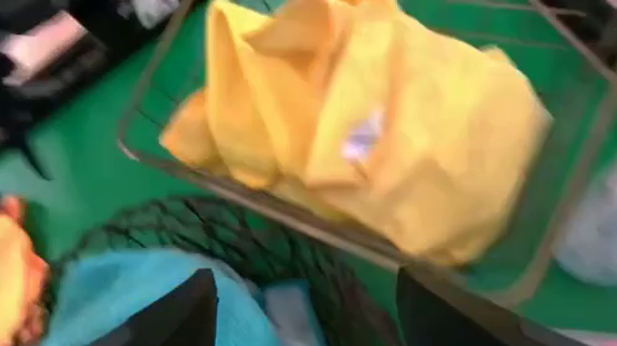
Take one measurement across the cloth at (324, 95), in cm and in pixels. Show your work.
Actual size: about 23.7 cm
Edges: (206, 48), (524, 176)
Size in the image = sqrt((524 - 206)^2 + (176 - 48)^2) = 343 px
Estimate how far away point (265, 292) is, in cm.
32.1
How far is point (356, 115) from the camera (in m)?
0.251
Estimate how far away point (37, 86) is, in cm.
51.2
